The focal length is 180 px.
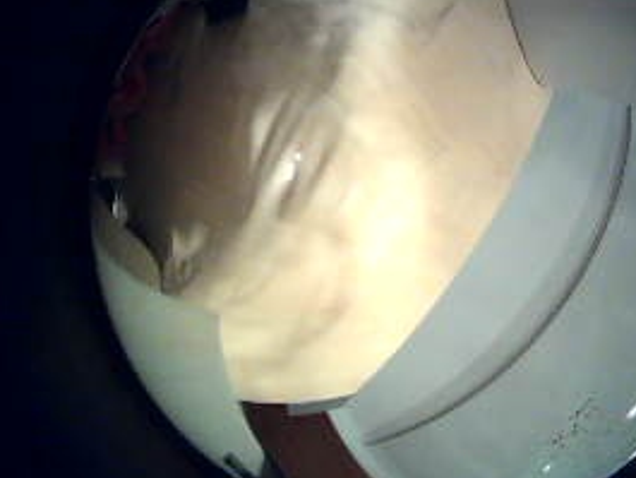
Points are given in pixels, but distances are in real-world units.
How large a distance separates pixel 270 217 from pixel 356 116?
0.063 metres

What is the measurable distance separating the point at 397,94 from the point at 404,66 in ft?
0.053

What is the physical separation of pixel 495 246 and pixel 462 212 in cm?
50.5

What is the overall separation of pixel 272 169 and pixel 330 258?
5.9 centimetres

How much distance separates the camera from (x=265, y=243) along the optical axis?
10.3 cm

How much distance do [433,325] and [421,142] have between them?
0.733 metres

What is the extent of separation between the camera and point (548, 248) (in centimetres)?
21.8

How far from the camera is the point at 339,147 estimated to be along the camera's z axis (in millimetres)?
80

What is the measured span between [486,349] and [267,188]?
719 mm

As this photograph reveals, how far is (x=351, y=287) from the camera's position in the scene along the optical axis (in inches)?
5.22

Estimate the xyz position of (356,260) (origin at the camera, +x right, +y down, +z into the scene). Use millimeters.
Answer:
(24, 14, 119)

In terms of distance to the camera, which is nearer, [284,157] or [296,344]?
[284,157]

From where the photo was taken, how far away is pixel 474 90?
0.189 feet

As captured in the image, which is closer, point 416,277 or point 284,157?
point 284,157

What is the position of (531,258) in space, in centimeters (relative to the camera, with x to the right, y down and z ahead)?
(57.6, 9.8, 26.8)

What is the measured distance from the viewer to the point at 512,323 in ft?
1.012

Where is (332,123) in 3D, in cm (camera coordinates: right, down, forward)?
(0.2, -5.0, 7.3)

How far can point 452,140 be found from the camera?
0.257 ft

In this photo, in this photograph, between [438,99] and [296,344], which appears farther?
[296,344]

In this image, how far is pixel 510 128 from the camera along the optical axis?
0.070 m

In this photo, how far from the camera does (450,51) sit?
0.047m
